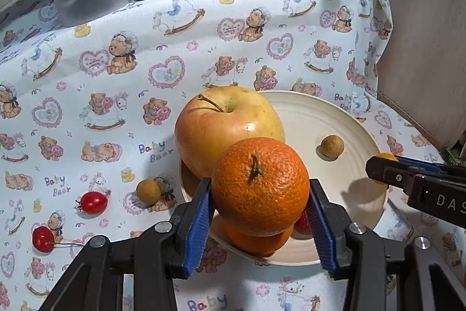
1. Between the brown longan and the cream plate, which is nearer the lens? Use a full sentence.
Depth-wise, of the cream plate and the brown longan, the nearer is the brown longan.
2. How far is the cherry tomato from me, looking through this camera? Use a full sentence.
The cherry tomato is at a depth of 16.1 cm.
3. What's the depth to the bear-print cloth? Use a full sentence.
The photo places the bear-print cloth at a depth of 19.4 cm.
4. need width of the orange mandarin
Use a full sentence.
A grasp on the orange mandarin requires a jaw opening of about 4.5 cm.
